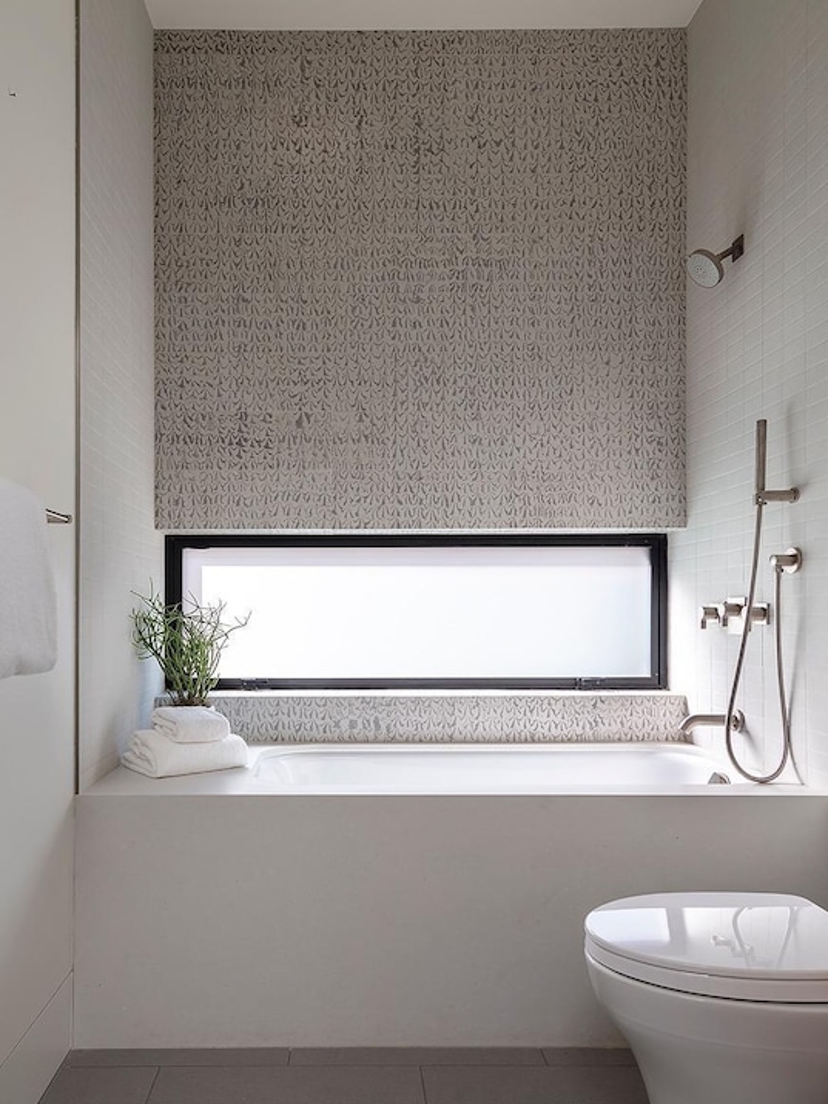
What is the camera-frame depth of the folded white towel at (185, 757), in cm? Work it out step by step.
Opposite edges: (123, 754), (248, 760)
Physical size parallel to the image plane ≈ 32.3 cm
Size in the image = √((248 - 123)² + (760 - 754)²) = 125 px
Focal length ≈ 1070 px
Distance = focal length × physical size / size in the image = 1070 × 32.3 / 125 = 276.5 cm
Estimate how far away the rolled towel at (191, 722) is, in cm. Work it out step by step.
Opposite edges: (151, 724), (230, 724)
Physical size parallel to the image plane ≈ 20.7 cm
Size in the image = 230 - 151 = 79 px
Distance = focal length × physical size / size in the image = 1070 × 20.7 / 79 = 280.4 cm
